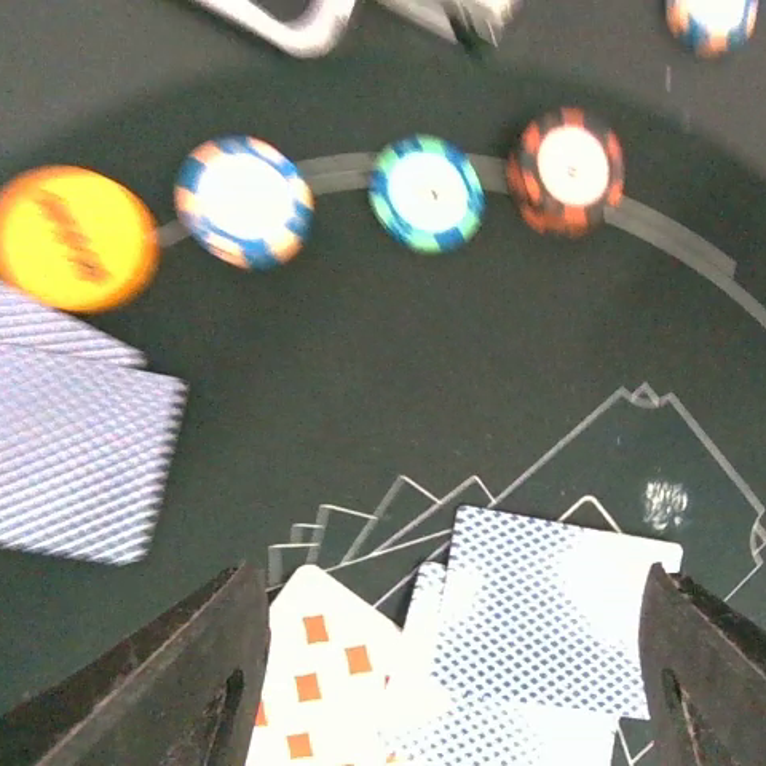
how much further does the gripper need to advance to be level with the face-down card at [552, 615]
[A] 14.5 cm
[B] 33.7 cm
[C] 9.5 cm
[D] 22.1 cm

C

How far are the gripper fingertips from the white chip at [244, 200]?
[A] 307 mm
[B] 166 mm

B

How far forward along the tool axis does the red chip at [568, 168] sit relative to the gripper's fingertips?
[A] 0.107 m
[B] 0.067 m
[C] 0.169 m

C

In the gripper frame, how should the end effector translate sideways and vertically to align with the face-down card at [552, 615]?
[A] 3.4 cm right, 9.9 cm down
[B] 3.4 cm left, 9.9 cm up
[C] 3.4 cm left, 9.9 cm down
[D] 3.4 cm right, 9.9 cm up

A

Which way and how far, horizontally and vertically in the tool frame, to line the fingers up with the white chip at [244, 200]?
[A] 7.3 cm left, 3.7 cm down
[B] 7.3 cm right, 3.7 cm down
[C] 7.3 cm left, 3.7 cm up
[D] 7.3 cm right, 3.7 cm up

C

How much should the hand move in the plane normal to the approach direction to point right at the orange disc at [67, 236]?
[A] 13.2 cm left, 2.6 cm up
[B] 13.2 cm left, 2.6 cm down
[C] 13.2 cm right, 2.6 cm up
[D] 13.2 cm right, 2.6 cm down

A

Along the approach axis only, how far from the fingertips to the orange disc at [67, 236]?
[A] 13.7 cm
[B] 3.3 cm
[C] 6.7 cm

A

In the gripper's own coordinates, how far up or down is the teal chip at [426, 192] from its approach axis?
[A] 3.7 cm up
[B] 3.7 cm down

A

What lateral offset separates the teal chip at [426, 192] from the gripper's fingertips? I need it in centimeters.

1.2 cm left.

